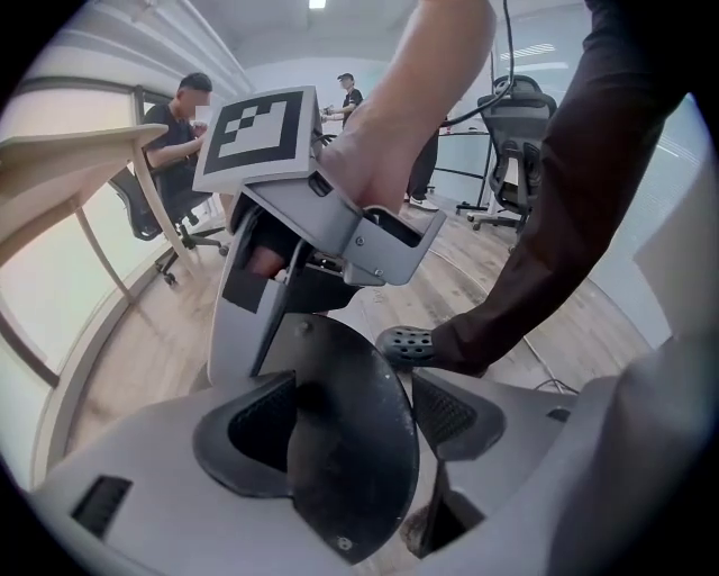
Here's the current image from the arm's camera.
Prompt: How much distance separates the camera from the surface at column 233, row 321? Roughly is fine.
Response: 9 centimetres

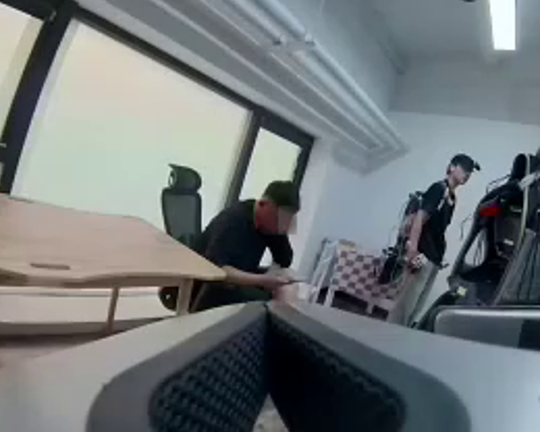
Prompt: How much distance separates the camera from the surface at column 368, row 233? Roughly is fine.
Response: 371 centimetres

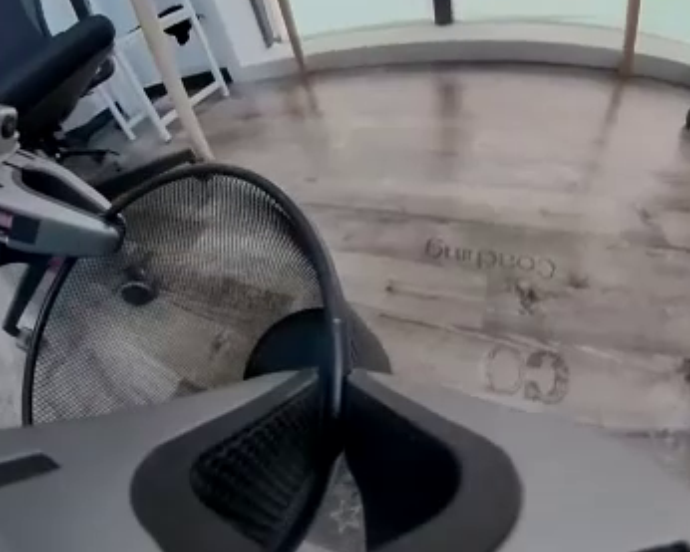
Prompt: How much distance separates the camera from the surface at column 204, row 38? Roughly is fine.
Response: 96 centimetres

